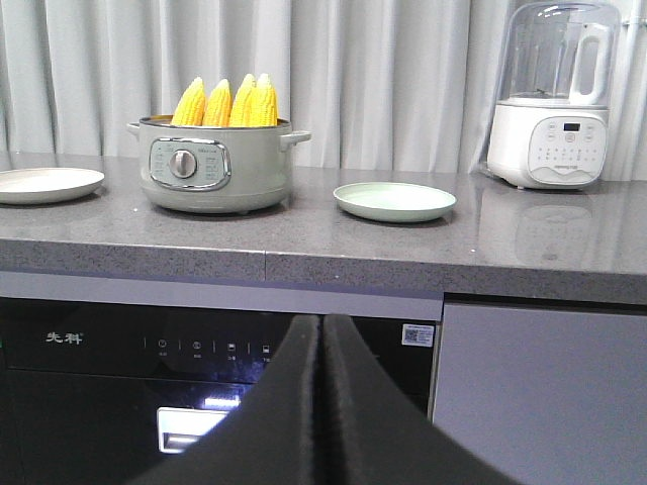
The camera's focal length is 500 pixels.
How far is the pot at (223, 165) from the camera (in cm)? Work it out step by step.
Real span ≈ 22.8 cm
Edges: (140, 162), (290, 168)
Span in pixels = sqrt((290 - 140)^2 + (168 - 162)^2) = 150 px
Depth = focal length * real span / span in pixels = 500 * 22.8 / 150 = 76.0 cm
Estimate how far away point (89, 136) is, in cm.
126.4
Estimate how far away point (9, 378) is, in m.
0.716
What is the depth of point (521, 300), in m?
0.631
